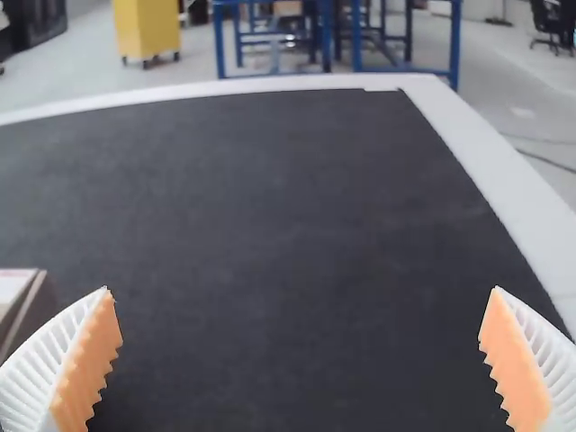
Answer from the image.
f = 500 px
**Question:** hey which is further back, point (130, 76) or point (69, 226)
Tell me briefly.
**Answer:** Point (130, 76), by depth.

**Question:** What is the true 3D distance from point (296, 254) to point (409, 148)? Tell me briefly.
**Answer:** Straight line: 11.5 inches.

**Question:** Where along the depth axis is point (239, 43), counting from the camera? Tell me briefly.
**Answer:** The camera is 179.1 inches from point (239, 43).

